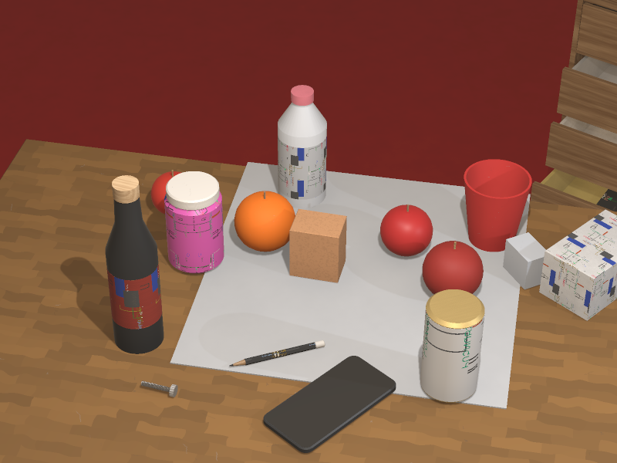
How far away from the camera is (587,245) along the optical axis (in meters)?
1.765

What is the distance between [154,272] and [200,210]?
5.54 inches

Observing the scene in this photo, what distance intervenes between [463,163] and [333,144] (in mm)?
341

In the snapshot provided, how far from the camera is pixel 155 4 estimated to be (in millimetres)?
4273

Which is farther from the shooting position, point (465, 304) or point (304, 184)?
point (304, 184)

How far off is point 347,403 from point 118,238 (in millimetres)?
322

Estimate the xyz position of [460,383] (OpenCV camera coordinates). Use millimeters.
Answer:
(172, 172, 1618)

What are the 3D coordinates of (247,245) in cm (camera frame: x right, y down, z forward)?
(-7.8, 1.8, 183.9)

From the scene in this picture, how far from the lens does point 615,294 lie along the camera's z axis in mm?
1780

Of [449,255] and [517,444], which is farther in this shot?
[449,255]

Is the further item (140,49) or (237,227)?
(140,49)

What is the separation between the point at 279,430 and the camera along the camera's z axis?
1.594m

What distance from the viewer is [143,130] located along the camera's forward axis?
3.740 meters

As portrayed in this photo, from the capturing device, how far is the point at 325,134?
1883mm

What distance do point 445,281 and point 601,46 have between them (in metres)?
1.431

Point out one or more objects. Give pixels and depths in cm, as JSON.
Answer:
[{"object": "box", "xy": [583, 267], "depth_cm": 173.2}, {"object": "can", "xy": [452, 345], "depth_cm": 158.1}]

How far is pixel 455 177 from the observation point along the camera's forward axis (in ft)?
11.739

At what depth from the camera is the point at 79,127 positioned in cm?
374.7
